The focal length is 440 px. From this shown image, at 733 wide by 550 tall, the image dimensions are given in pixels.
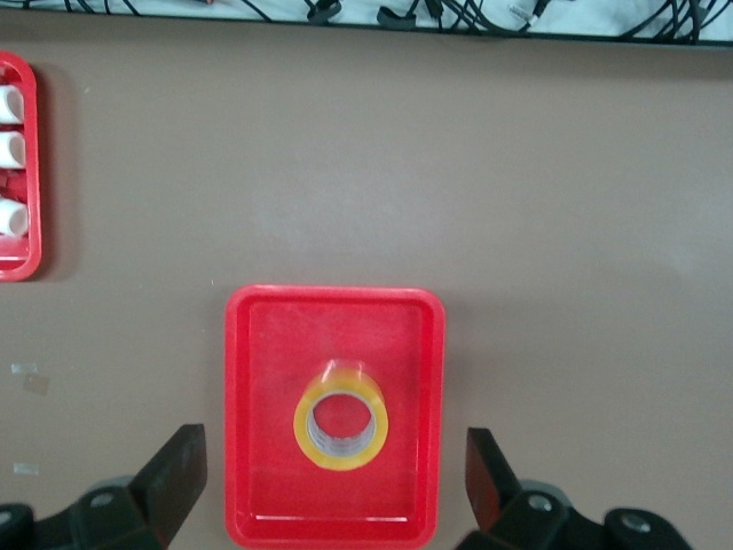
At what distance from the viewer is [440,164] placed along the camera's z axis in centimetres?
55.6

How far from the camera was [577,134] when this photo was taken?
558 mm

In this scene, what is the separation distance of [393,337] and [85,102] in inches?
18.96

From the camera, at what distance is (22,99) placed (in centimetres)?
52.0

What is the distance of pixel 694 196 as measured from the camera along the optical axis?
565mm

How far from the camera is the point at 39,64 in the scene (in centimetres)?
53.8

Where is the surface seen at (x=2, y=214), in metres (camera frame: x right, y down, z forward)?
(-0.421, -0.071, 0.504)

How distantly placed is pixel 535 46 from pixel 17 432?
32.33 inches

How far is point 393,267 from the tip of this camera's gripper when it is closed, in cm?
40.7

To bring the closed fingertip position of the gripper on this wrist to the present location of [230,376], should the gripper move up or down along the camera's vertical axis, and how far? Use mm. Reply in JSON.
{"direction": "down", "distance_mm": 61}

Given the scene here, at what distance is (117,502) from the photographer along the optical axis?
107 millimetres

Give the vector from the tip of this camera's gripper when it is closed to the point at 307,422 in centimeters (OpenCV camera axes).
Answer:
(-6.3, 11.3, 36.1)

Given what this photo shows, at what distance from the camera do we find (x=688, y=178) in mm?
564

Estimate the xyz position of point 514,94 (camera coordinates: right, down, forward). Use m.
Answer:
(0.182, -0.229, 0.553)

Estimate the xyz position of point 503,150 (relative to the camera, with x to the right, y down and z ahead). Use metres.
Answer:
(0.169, -0.159, 0.557)

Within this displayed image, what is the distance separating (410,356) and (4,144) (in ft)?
1.76

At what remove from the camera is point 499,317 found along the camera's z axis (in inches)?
22.39

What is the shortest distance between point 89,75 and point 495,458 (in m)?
0.64

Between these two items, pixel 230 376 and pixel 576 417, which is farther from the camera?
pixel 576 417

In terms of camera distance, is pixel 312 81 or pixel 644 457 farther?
pixel 644 457

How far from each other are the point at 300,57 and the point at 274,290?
0.948 feet

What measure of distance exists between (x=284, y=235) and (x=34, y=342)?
34.7cm

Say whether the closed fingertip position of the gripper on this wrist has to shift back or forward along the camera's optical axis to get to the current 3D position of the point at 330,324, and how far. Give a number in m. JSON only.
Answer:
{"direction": "forward", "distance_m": 0.400}

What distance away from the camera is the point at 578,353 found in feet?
1.88

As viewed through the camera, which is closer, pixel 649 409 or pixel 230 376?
pixel 230 376
